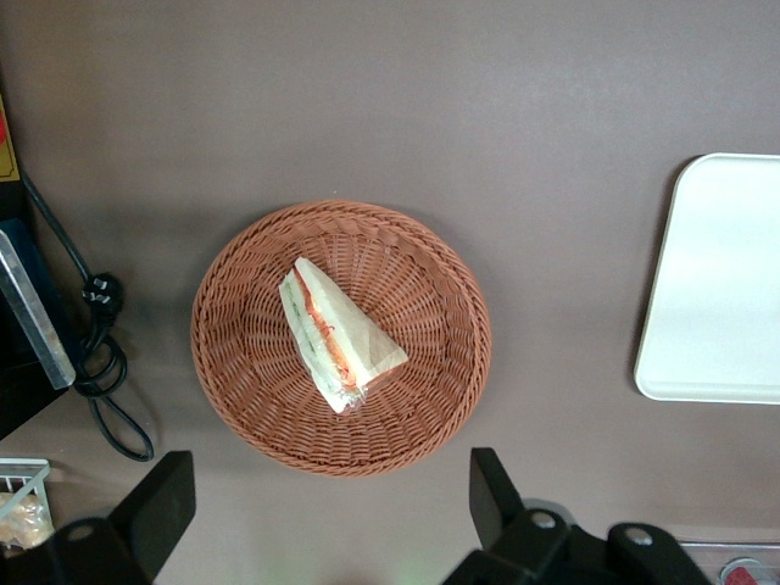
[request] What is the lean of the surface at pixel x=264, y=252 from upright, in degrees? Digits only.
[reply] 31
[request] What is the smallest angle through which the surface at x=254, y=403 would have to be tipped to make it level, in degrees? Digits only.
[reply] 57
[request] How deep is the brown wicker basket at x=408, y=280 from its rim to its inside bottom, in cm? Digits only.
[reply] 4.6
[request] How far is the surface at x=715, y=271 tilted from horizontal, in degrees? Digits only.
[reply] 1
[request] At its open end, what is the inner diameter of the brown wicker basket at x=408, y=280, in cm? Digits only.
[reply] 27.4
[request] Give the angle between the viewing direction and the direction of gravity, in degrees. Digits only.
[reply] 18
